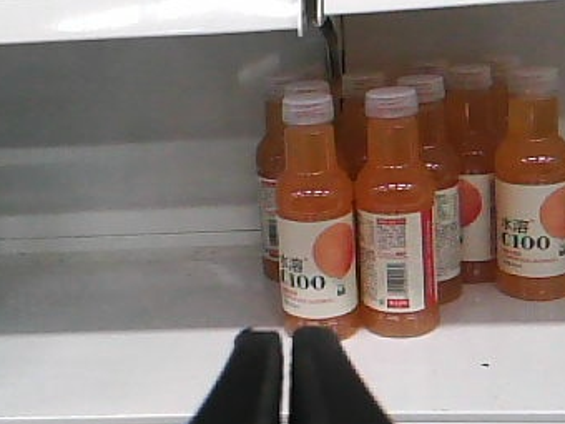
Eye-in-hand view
> What distance is the point at (383, 351) from the camera at? Roughly is fine.
The point at (383, 351) sits 64 cm from the camera.
> What distance is the point at (251, 243) from the camera at? Roughly is fine.
The point at (251, 243) sits 88 cm from the camera.
> What distance is the point at (552, 44) from the camera at? Roughly is fine.
The point at (552, 44) sits 80 cm from the camera.
